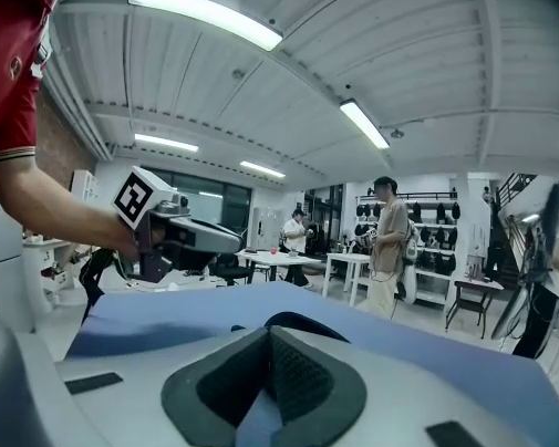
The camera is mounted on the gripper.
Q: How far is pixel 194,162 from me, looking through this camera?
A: It's 4.54 m away.
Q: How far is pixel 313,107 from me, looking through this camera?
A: It's 2.33 m away.
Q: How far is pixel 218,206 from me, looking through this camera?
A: It's 5.30 m away.
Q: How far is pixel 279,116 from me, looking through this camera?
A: It's 2.63 m away.
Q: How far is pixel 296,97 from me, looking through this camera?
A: It's 2.16 m away.
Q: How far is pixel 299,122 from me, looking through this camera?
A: It's 2.74 m away.
